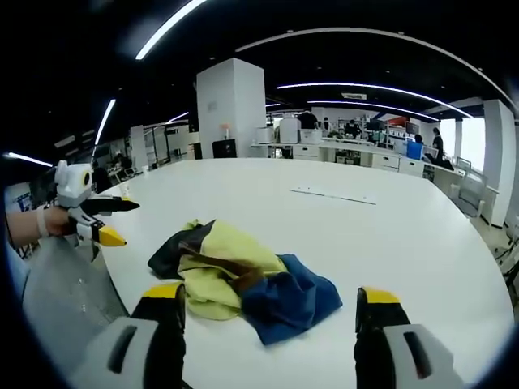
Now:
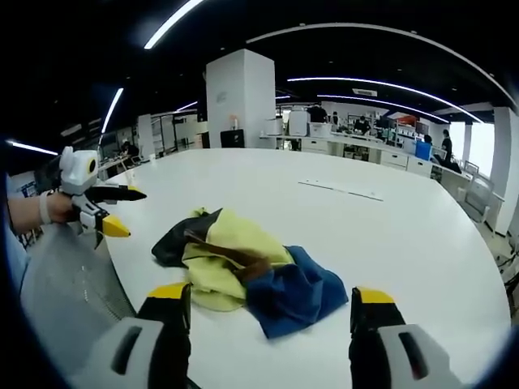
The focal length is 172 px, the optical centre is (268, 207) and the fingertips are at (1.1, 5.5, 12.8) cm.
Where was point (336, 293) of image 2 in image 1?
[330, 298]
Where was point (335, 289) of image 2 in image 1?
[328, 295]
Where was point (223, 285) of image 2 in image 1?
[218, 295]
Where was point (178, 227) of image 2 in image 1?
[172, 239]
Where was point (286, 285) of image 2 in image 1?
[280, 292]
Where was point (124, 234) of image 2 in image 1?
[120, 243]
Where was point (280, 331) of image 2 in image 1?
[276, 338]
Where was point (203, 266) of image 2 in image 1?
[198, 277]
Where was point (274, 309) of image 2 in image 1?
[269, 317]
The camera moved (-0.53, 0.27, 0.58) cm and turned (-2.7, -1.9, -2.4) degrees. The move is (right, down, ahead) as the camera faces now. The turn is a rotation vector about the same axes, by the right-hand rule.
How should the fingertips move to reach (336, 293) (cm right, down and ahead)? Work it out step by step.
Same point in image 1: (330, 298)
Lens distortion: too large to triangulate
Depth by eye ≈ 17.6 cm
Right of the camera ≈ 8.2 cm
Down from the camera ≈ 10.4 cm
Offset = (right, down, depth) - fingertips = (8.2, 10.4, 17.6) - (1.1, 5.5, 12.8) = (7.1, 4.9, 4.8) cm
Between the fingers? no
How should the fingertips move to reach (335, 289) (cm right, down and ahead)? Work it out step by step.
Same point in image 1: (328, 295)
Lens distortion: too large to triangulate
Depth by eye ≈ 17.8 cm
Right of the camera ≈ 8.0 cm
Down from the camera ≈ 9.8 cm
Offset = (right, down, depth) - fingertips = (8.0, 9.8, 17.8) - (1.1, 5.5, 12.8) = (6.9, 4.3, 5.0) cm
Between the fingers? no
